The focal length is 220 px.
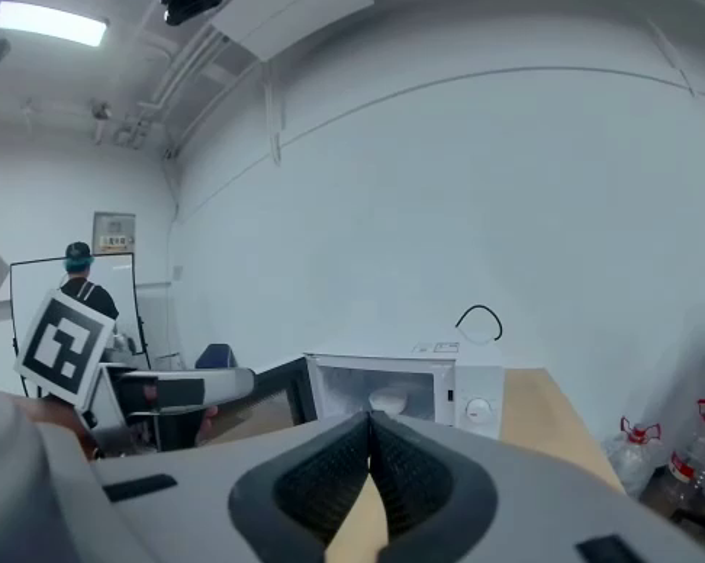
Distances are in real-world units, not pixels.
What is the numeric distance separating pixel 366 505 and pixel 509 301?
79.2 centimetres

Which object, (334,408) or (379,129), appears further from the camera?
(379,129)

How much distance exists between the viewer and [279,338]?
1.266 meters

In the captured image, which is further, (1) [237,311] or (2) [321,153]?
(1) [237,311]

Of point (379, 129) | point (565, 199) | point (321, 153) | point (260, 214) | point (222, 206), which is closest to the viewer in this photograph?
point (565, 199)

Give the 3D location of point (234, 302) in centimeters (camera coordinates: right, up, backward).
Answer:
(-84.9, -13.9, -148.1)

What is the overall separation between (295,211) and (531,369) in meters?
1.364

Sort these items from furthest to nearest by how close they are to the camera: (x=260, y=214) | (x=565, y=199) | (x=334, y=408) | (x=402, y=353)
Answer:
(x=260, y=214) → (x=565, y=199) → (x=334, y=408) → (x=402, y=353)

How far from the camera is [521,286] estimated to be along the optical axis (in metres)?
0.684

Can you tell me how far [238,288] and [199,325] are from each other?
75.3 cm

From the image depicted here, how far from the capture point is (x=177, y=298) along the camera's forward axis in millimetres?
1988

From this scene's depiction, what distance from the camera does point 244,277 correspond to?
1.416 metres

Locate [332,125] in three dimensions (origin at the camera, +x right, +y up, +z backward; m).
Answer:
(-0.120, 0.862, -1.091)

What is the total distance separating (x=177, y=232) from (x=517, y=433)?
291.1 cm

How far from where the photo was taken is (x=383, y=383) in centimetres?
63.2

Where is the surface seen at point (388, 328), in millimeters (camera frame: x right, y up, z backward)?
(156, -209, -940)

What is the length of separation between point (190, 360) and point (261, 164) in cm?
194.3

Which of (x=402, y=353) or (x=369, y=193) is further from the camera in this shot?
(x=369, y=193)

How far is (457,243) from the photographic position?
0.802 metres

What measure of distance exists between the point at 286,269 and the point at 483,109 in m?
1.253

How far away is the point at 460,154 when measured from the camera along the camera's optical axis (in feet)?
2.594

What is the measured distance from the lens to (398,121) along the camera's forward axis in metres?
0.920

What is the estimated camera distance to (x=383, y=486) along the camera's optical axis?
0.080m
